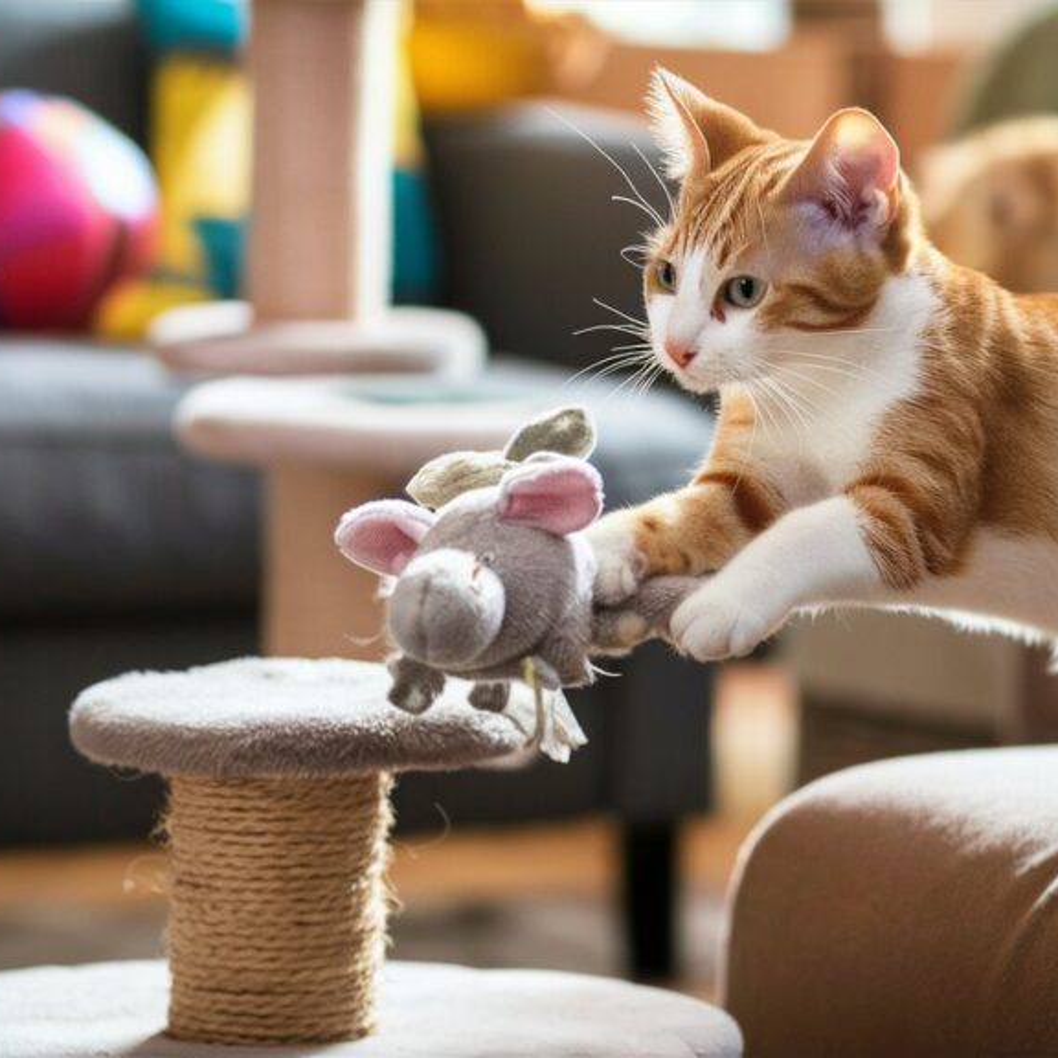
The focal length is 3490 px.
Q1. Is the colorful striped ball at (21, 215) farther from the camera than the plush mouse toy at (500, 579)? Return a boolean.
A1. True

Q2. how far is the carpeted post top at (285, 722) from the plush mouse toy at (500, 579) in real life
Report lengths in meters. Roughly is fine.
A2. It comes to 0.2 m.

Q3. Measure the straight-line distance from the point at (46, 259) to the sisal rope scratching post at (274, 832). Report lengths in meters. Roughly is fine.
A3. Just about 1.2 m.

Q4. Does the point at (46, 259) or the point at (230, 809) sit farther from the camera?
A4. the point at (46, 259)

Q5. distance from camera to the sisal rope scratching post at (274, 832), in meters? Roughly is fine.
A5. 1.6 m from the camera.

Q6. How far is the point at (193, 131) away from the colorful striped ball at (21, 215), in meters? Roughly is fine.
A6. I get 0.2 m.

